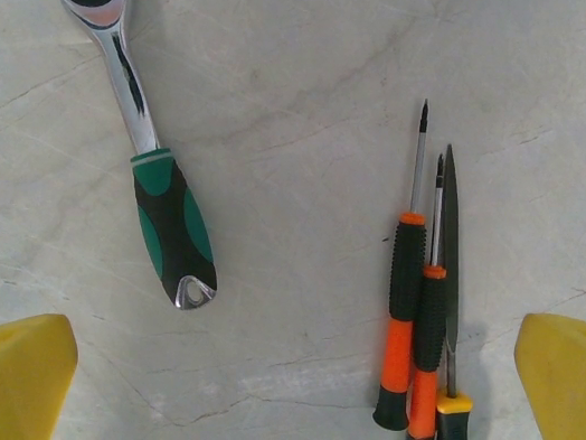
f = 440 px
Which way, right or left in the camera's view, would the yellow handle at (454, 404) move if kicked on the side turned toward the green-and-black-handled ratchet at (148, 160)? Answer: right
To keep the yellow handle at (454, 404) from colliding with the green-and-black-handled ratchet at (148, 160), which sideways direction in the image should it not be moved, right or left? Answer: left
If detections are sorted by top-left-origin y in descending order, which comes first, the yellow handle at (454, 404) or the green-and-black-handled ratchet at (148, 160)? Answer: the yellow handle
